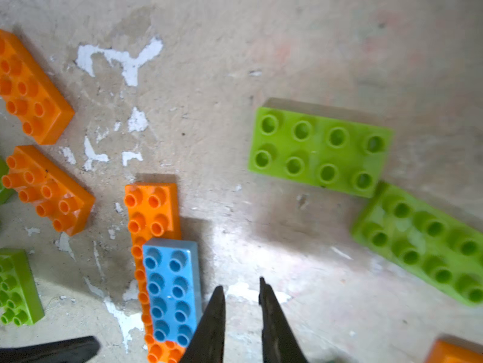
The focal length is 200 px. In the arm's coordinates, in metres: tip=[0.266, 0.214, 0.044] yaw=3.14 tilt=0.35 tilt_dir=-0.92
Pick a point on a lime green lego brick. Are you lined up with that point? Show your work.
Lime green lego brick: at (452, 256)
Spot straight below the gripper: (255, 255)
Gap right in the picture ≈ 0.097 m
Gap up in the picture ≈ 0.017 m
Picture right, in the arm's axes = (cos(yaw), sin(yaw)) = (cos(3.14), sin(3.14)) = (-1.000, 0.002)
Picture up, in the arm's axes = (-sin(yaw), cos(yaw)) = (-0.002, -1.000)
Move = gap right · picture right + gap up · picture up = 0.097 · (-1.000, 0.002) + 0.017 · (-0.002, -1.000) = (-0.097, -0.017) m
New position = tip + move = (0.266, 0.214) + (-0.097, -0.017) = (0.169, 0.197) m
Distance to move = √((-0.097)² + (-0.017)²) = 0.098 m
Lined up (within 0.02 m)? 0.098 ≥ 0.02, so no
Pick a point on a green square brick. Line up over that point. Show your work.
Green square brick: at (5, 263)
Spot straight below the gripper: (255, 255)
Gap right in the picture ≈ -0.207 m
Gap up in the picture ≈ -0.026 m
Picture right, in the arm's axes = (cos(yaw), sin(yaw)) = (cos(3.14), sin(3.14)) = (-1.000, 0.002)
Picture up, in the arm's axes = (-sin(yaw), cos(yaw)) = (-0.002, -1.000)
Move = gap right · picture right + gap up · picture up = -0.207 · (-1.000, 0.002) + (-0.026) · (-0.002, -1.000) = (0.207, 0.026) m
New position = tip + move = (0.266, 0.214) + (0.207, 0.026) = (0.473, 0.240) m
Distance to move = √(0.207² + 0.026²) = 0.209 m
Lined up to begin with (within 0.02 m)? 0.209 ≥ 0.02, so no
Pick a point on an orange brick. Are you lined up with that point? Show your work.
Orange brick: at (20, 82)
Spot straight below the gripper: (255, 255)
Gap right in the picture ≈ -0.147 m
Gap up in the picture ≈ 0.101 m
Picture right, in the arm's axes = (cos(yaw), sin(yaw)) = (cos(3.14), sin(3.14)) = (-1.000, 0.002)
Picture up, in the arm's axes = (-sin(yaw), cos(yaw)) = (-0.002, -1.000)
Move = gap right · picture right + gap up · picture up = -0.147 · (-1.000, 0.002) + 0.101 · (-0.002, -1.000) = (0.147, -0.101) m
New position = tip + move = (0.266, 0.214) + (0.147, -0.101) = (0.413, 0.113) m
Distance to move = √(0.147² + (-0.101)²) = 0.178 m
Lined up (within 0.02 m)? 0.178 ≥ 0.02, so no
